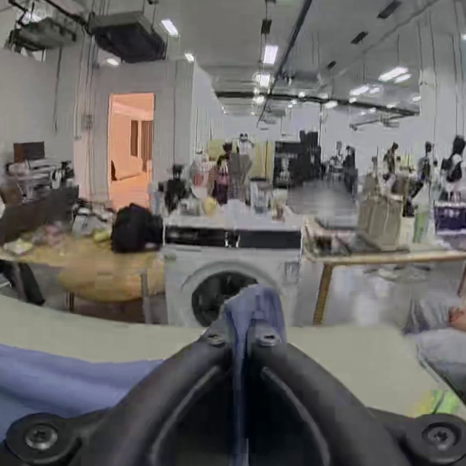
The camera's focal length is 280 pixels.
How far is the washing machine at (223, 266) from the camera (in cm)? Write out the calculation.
Physical span ≈ 59.1 cm
Opposite edges: (164, 269), (300, 263)
Apparent span = sqrt((300 - 164)^2 + (269 - 263)^2) = 136 px
Depth = focal length * physical span / apparent span = 280 * 59.1 / 136 = 121.7 cm
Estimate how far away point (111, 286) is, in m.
1.392
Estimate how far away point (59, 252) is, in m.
1.056
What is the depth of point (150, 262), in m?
1.077
